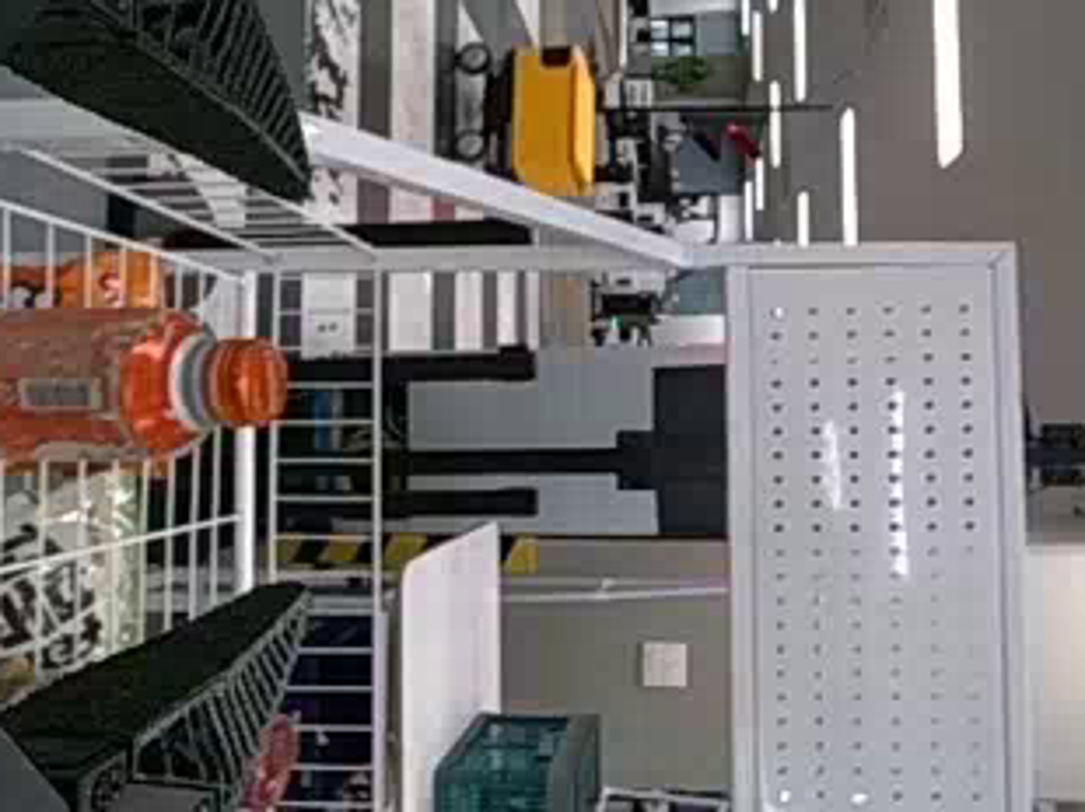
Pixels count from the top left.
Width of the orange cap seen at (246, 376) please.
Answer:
Roughly 3.0 centimetres
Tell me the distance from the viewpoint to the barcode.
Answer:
Roughly 29.6 centimetres
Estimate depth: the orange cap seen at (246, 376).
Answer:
Roughly 31.0 centimetres
